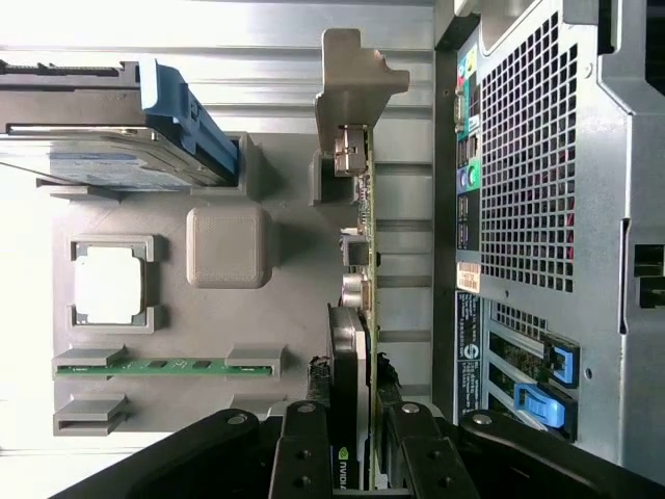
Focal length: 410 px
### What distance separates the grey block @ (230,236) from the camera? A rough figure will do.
about 14 centimeters

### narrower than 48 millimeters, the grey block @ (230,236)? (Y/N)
Y

